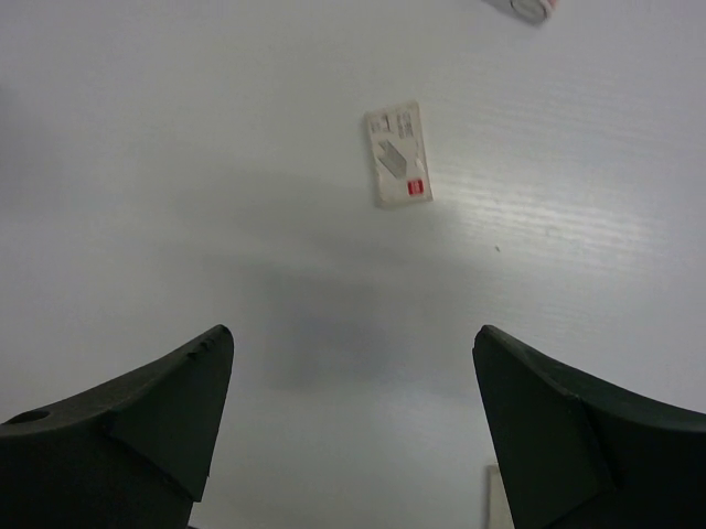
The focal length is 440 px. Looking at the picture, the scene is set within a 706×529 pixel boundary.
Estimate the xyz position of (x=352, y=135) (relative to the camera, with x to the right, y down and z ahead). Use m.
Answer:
(-0.004, -0.079, 0.258)

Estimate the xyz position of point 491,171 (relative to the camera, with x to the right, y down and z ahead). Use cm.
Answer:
(7.6, -5.5, 24.8)

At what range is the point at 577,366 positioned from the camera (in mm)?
252

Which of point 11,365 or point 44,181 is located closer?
point 44,181

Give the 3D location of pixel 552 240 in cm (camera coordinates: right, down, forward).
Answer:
(11.1, -1.5, 24.7)

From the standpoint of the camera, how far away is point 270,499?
292 millimetres

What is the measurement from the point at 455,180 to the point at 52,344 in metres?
0.298

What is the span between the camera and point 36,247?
0.298 metres

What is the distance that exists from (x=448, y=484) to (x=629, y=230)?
0.186 meters

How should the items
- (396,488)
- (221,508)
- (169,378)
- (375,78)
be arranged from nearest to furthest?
1. (169,378)
2. (375,78)
3. (396,488)
4. (221,508)

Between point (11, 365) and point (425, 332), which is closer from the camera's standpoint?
point (425, 332)

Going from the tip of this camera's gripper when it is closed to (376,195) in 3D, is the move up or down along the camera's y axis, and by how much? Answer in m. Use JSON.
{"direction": "up", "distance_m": 0.066}

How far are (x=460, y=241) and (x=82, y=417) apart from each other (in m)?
0.215

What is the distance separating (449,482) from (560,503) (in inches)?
8.12

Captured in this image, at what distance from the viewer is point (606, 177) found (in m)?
0.239

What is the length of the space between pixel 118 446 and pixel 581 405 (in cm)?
8.5

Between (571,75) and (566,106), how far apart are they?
0.055 feet

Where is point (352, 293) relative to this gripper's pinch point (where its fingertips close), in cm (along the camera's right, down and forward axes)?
(-0.2, -0.7, 11.9)

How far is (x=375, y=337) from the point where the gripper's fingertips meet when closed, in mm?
122

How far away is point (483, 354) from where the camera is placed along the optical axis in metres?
0.137

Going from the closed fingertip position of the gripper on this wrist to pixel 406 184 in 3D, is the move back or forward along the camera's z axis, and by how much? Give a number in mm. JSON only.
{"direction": "forward", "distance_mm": 93}

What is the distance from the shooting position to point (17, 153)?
29.3 centimetres

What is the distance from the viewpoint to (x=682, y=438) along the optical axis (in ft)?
0.176

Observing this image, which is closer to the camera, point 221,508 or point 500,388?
point 500,388

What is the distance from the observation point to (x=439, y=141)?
25.1 centimetres

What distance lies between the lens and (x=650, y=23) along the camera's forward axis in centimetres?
22.8

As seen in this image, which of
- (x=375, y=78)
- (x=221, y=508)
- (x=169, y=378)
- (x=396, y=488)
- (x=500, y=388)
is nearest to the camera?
(x=169, y=378)
